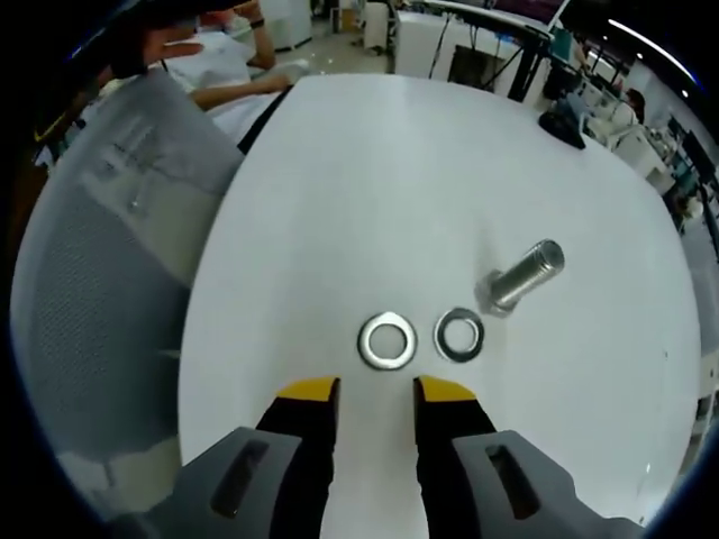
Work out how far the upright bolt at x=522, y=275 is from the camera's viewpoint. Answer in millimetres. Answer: Depth: 105 mm.
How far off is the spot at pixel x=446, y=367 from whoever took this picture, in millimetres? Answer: About 130 mm from the camera.
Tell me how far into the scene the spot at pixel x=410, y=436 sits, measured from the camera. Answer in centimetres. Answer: The depth is 11.3 cm.
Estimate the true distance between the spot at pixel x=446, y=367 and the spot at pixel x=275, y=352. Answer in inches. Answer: I get 4.1 in.
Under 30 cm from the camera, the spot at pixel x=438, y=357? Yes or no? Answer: yes
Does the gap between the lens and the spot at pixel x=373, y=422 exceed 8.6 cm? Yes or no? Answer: yes
